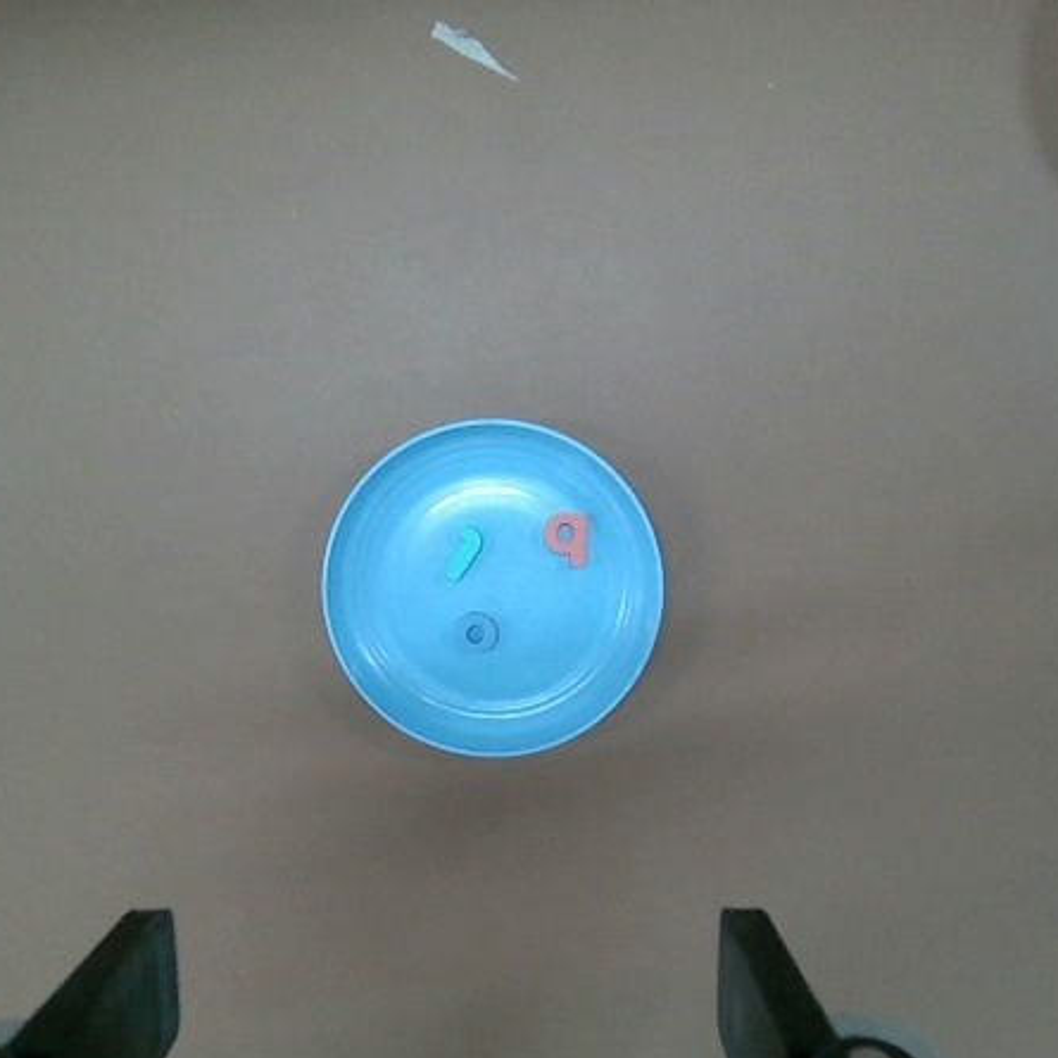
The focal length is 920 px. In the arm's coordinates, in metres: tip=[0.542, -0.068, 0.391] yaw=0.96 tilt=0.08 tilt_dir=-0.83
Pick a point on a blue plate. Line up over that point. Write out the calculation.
Blue plate: at (493, 576)
Going straight down, the gripper lands at: (503, 578)
Gap right in the image ≈ -0.006 m
Gap up in the image ≈ 0.001 m
Image right, in the arm's axes = (cos(yaw), sin(yaw)) = (cos(0.96), sin(0.96)) = (0.574, 0.819)
Image up, in the arm's axes = (-sin(yaw), cos(yaw)) = (-0.819, 0.574)
Move = gap right × image right + gap up × image up = -0.006 × (0.574, 0.819) + 0.001 × (-0.819, 0.574) = (-0.004, -0.004) m
Goal = tip + move = (0.542, -0.068) + (-0.004, -0.004) = (0.538, -0.072) m
Distance to move = √((-0.004)² + (-0.004)²) = 0.006 m
Lined up to begin with (within 0.02 m)? 0.006 < 0.02, so yes
